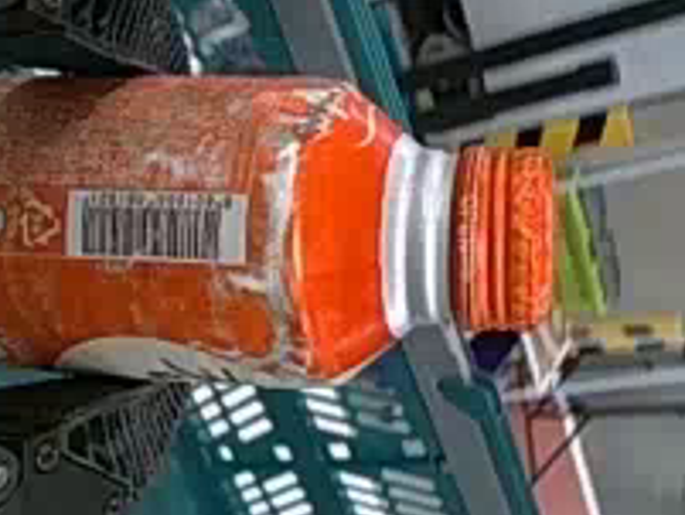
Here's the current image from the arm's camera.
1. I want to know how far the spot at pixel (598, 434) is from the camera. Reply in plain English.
The spot at pixel (598, 434) appears at a camera distance of 327 cm.
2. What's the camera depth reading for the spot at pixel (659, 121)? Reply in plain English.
The photo places the spot at pixel (659, 121) at a depth of 188 cm.
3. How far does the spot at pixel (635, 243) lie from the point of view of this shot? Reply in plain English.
The camera depth at the spot at pixel (635, 243) is 204 cm.
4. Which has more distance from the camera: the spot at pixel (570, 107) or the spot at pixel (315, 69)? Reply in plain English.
Out of the spot at pixel (315, 69) and the spot at pixel (570, 107), the one further from the camera is the spot at pixel (570, 107).
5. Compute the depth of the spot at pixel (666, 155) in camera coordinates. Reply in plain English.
The spot at pixel (666, 155) sits 179 cm from the camera.
